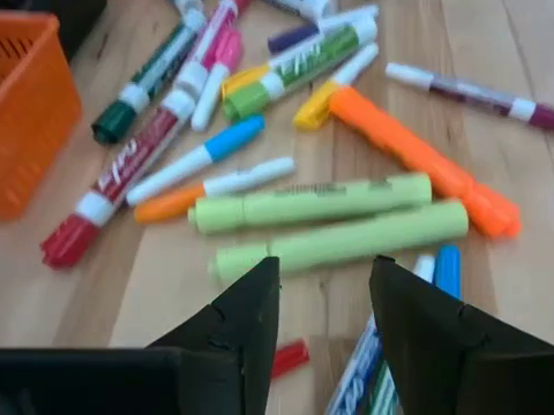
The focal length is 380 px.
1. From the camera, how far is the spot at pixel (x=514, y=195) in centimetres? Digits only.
19.0
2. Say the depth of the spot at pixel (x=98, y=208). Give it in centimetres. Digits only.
19.4
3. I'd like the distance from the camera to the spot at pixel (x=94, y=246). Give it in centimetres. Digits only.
19.9
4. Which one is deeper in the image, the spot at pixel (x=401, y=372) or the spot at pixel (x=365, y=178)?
spot at pixel (x=365, y=178)
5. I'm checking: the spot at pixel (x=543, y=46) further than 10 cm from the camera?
yep
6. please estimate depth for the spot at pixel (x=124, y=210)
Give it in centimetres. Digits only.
20.9
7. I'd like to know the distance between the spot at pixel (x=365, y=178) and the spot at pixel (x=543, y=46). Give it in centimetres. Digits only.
16.7
